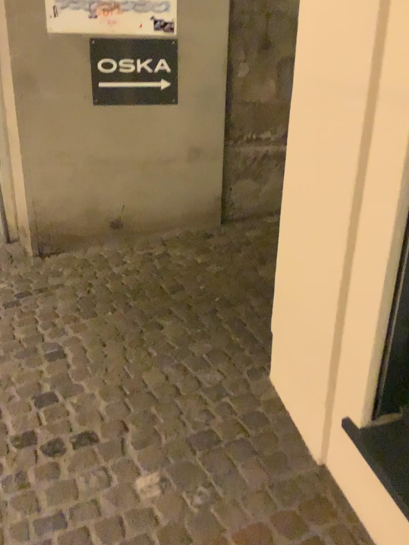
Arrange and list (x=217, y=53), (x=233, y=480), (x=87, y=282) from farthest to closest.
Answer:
1. (x=217, y=53)
2. (x=87, y=282)
3. (x=233, y=480)

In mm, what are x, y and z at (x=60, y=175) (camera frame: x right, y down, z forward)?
(-957, -648, 3644)

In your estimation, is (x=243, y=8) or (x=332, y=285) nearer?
(x=332, y=285)

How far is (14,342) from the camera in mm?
2647

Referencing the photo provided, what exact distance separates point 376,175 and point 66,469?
1343mm

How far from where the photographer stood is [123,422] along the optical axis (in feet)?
6.74

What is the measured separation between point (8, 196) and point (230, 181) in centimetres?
164

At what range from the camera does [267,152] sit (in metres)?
4.04

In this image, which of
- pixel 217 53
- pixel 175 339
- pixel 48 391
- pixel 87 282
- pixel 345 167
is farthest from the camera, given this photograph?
pixel 217 53

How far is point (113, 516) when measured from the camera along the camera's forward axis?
1654mm

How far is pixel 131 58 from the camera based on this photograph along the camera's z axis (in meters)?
3.47

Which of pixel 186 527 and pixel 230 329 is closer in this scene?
pixel 186 527

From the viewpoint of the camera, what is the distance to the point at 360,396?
5.12ft

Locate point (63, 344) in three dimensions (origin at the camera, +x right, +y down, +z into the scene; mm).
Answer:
(-670, 345, 2611)

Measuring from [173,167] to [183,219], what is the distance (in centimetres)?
39

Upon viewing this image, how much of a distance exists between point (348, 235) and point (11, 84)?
2.83 meters

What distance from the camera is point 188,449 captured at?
1921 millimetres

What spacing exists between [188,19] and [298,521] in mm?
3012

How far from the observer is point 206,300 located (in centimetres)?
299

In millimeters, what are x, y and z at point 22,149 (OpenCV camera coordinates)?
(-1170, -789, 3494)

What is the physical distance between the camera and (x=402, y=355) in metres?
1.53

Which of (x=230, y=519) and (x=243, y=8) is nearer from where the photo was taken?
(x=230, y=519)

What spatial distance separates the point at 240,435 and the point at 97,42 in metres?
2.58
